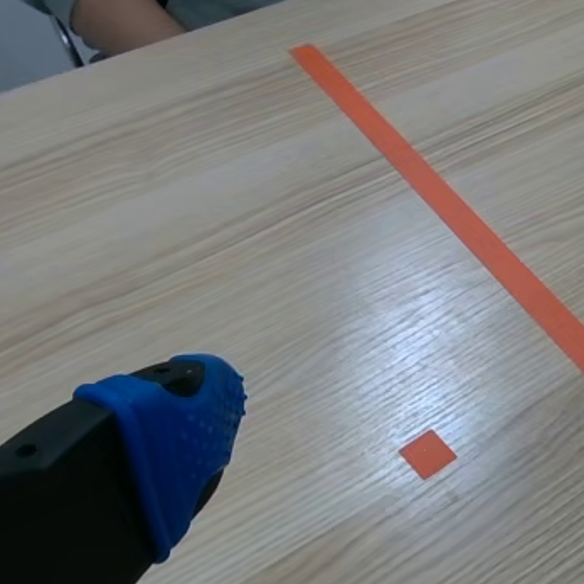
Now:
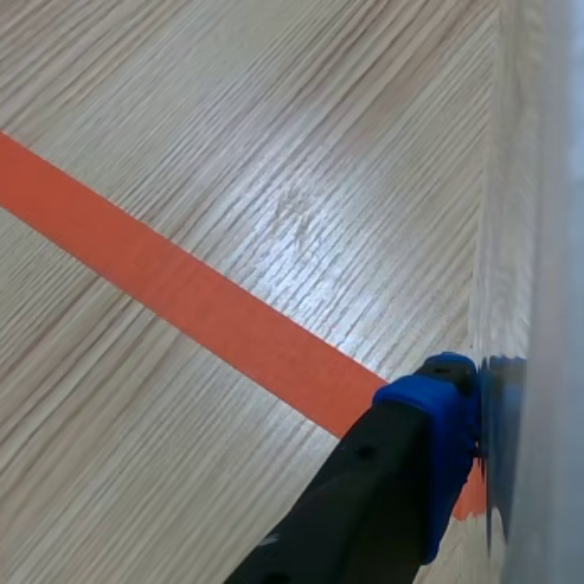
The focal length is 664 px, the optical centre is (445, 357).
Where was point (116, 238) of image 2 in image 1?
[398, 143]
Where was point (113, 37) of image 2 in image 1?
[423, 69]
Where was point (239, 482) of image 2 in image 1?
[418, 240]
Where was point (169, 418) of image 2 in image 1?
[397, 210]
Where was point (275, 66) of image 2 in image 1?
[491, 101]
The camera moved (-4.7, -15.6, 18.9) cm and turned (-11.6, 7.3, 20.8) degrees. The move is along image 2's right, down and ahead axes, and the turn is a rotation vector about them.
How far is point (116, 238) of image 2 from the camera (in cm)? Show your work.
Same point in image 1: (398, 143)
Lens distortion: small
With the camera's turn undone = (398, 143) rotated by (11.6, -7.3, -20.8) degrees = (197, 29)
Parallax in y = 29 − 238 = -209 px
Pixels from centre = 29 − 357 = -328 px
Depth = (focal length × move down − pixels from centre × move ahead) ÷ parallax = (664 × (-15.6) − (-328) × 18.9) ÷ (-209) = (-10358.4 − (-6199.2)) ÷ (-209) = -4159.2 ÷ (-209) = 19.9 cm
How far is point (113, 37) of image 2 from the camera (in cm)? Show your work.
Same point in image 1: (423, 69)
Lens distortion: small
With the camera's turn undone = (423, 69) rotated by (11.6, -7.3, -20.8) degrees = (189, -67)
Parallax in y = -67 − 37 = -104 px
Pixels from centre = -67 − 357 = -424 px
Depth = (focal length × move down − pixels from centre × move ahead) ÷ parallax = (664 × (-15.6) − (-424) × 18.9) ÷ (-104) = (-10358.4 − (-8013.6)) ÷ (-104) = -2344.8 ÷ (-104) = 22.5 cm
